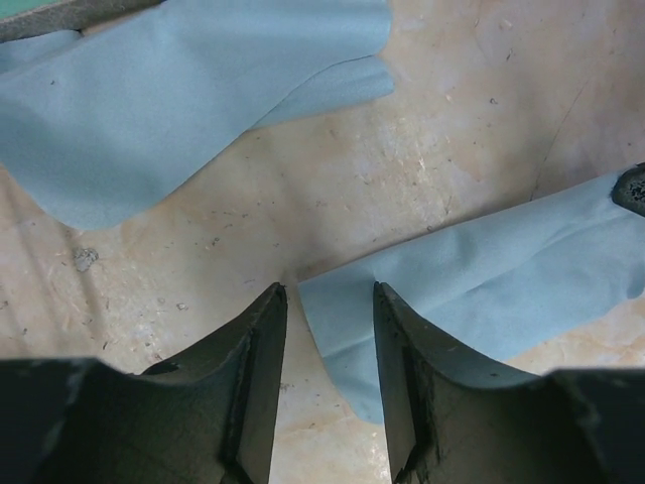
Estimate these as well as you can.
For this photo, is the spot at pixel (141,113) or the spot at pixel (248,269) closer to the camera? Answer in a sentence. Of the spot at pixel (141,113) and the spot at pixel (248,269), the lower depth value goes to the spot at pixel (141,113).
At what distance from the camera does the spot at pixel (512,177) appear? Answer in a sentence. Looking through the camera, the spot at pixel (512,177) is about 16 cm away.
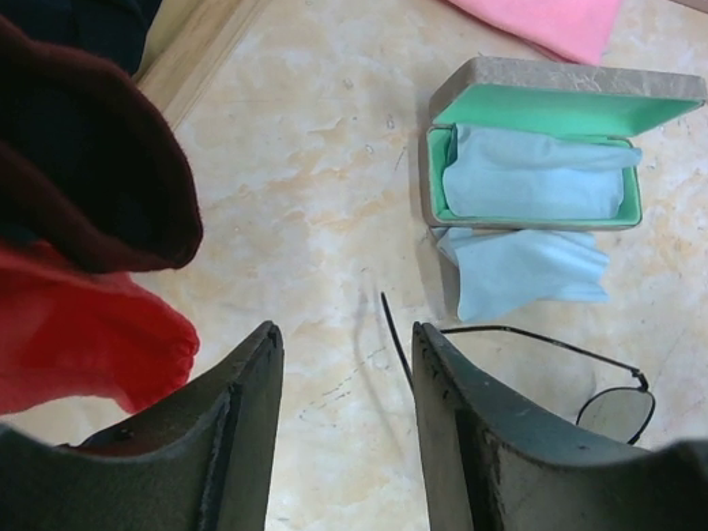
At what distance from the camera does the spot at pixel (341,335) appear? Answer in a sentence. Looking through the camera, the spot at pixel (341,335) is about 33 cm away.
